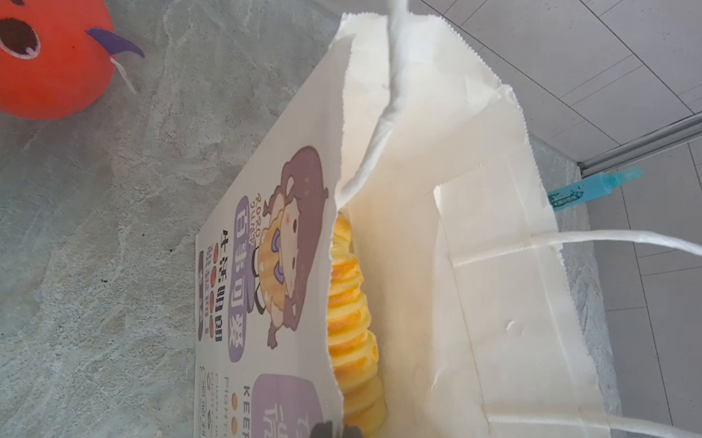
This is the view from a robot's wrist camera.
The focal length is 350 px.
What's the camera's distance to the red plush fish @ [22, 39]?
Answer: 23.1 centimeters
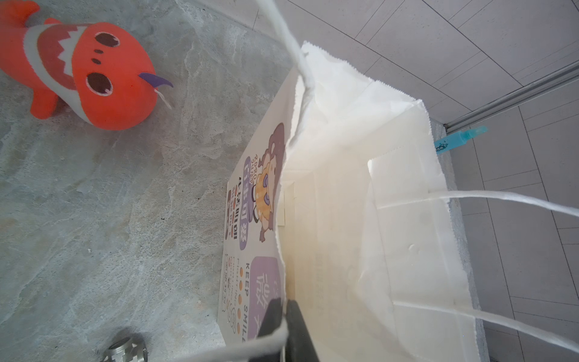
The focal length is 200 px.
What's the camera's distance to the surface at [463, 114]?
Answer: 71.7 centimeters
